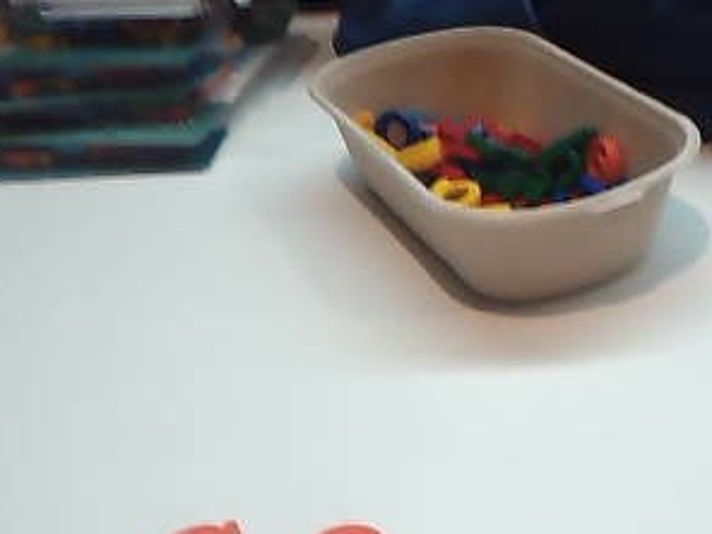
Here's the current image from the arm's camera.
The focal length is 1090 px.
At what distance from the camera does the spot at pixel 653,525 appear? 30.3 cm.
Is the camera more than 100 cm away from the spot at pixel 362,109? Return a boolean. False
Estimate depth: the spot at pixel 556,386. 36.6 cm.
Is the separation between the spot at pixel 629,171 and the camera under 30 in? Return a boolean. True
